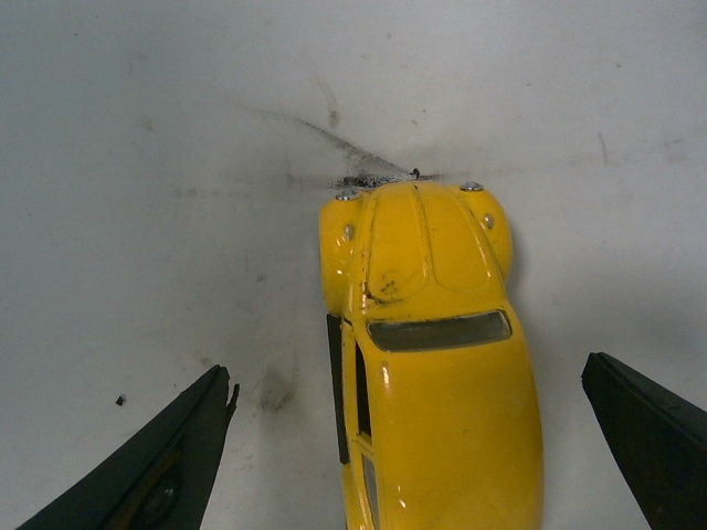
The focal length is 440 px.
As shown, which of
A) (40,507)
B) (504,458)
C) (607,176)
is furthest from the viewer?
(607,176)

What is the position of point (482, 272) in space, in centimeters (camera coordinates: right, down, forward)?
(2.8, 0.0, 9.8)

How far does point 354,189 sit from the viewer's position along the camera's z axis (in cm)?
12.8

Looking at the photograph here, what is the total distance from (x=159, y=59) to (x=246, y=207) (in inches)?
2.03

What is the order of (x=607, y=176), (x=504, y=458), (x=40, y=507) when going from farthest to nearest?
(x=607, y=176) → (x=40, y=507) → (x=504, y=458)

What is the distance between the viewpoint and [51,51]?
12.4 centimetres

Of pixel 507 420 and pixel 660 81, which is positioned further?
pixel 660 81

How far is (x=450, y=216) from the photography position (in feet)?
0.327

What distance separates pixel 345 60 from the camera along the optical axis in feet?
0.439

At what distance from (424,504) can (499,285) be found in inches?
1.89

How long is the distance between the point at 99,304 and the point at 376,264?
0.075 metres

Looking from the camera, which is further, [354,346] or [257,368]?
[257,368]

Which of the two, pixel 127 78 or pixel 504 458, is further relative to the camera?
pixel 127 78

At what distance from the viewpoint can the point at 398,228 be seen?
0.097 metres

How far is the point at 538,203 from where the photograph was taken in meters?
0.133

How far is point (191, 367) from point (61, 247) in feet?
0.155

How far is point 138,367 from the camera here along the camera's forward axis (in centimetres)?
11.4

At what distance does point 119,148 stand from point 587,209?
5.43 inches

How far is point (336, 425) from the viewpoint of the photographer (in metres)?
0.114

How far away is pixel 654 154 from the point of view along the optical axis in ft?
0.453

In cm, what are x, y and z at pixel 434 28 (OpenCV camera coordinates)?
(2.5, -7.6, 13.8)

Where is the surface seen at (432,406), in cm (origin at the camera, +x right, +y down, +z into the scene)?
(1.5, 2.7, 8.6)

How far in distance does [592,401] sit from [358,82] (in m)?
0.107
